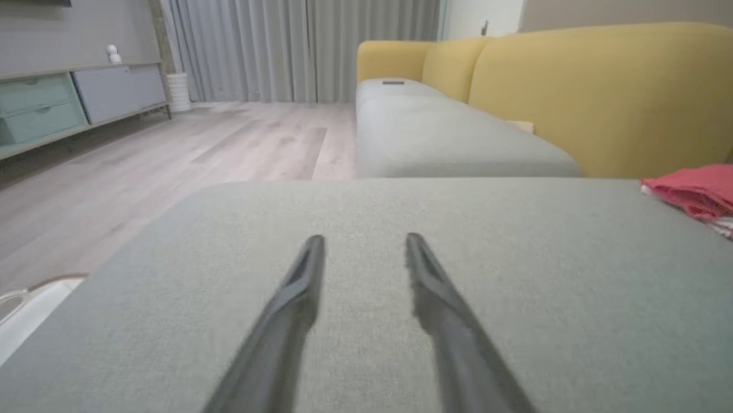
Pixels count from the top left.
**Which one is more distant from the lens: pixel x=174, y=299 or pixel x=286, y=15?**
pixel x=286, y=15

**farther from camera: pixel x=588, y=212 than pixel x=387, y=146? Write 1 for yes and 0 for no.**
0

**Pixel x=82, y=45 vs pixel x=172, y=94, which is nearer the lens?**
pixel x=82, y=45

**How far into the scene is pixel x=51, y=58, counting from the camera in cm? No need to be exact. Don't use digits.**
one hundred eighty-eight centimetres

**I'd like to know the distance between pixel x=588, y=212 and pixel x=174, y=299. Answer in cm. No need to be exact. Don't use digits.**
fifty centimetres

